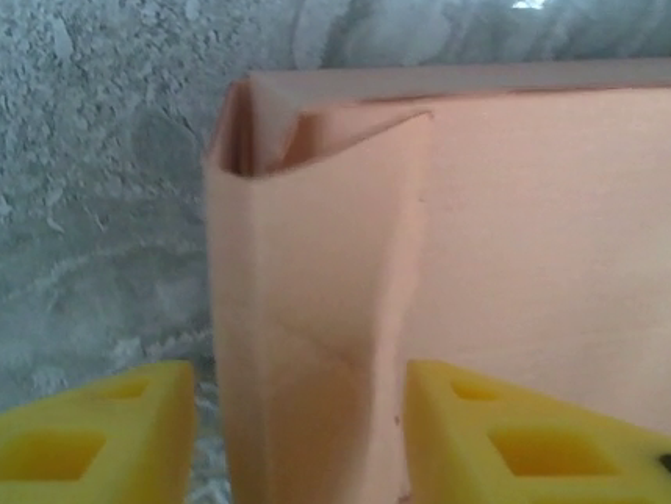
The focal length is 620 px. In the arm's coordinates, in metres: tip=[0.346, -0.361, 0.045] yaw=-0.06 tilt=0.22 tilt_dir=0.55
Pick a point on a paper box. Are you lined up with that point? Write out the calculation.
Paper box: at (563, 241)
Where the gripper would land: (272, 303)
Gap right in the image ≈ 0.059 m
Gap up in the image ≈ 0.009 m
Image right, in the arm's axes = (cos(yaw), sin(yaw)) = (cos(-0.06), sin(-0.06)) = (0.998, -0.060)
Image up, in the arm's axes = (-sin(yaw), cos(yaw)) = (0.060, 0.998)
Move = gap right * image right + gap up * image up = 0.059 * (0.998, -0.060) + 0.009 * (0.060, 0.998) = (0.059, 0.005) m
Goal = tip + move = (0.346, -0.361) + (0.059, 0.005) = (0.405, -0.356) m
Distance to move = sqrt(0.059^2 + 0.005^2) = 0.059 m
Lined up (within 0.02 m)? 0.059 >= 0.02, so no
